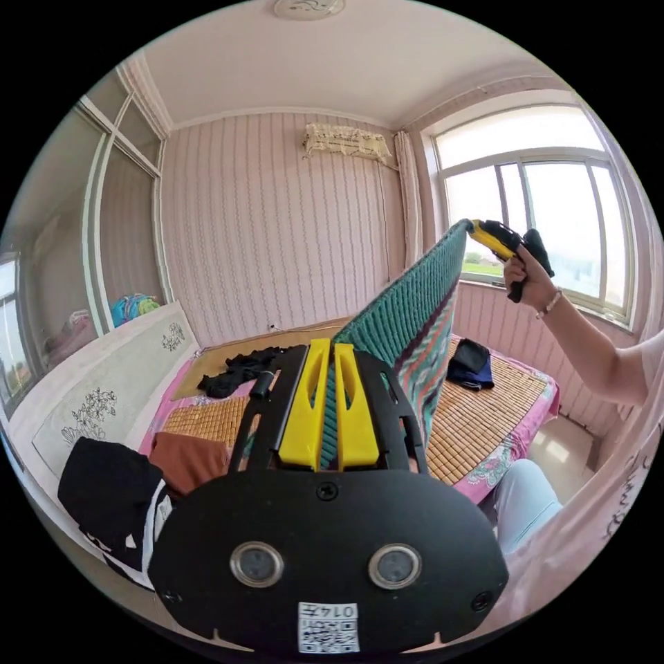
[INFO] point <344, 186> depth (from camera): 2.1 metres
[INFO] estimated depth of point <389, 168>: 2.2 metres
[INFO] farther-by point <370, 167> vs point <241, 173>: 0.5 metres
